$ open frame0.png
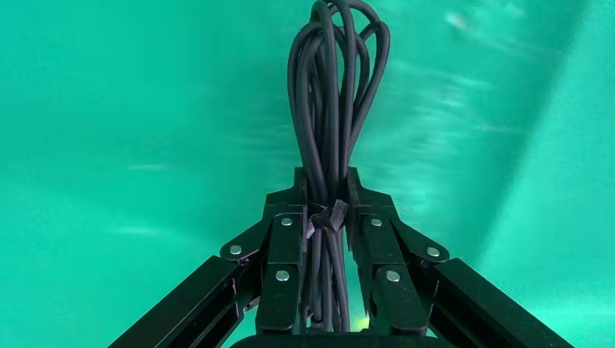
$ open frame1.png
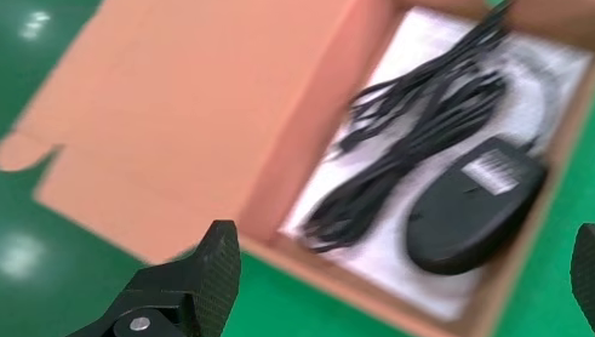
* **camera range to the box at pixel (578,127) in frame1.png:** 0.310 metres.
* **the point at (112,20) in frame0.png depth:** 0.196 metres.
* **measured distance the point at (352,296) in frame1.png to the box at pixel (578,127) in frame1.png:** 0.180 metres.
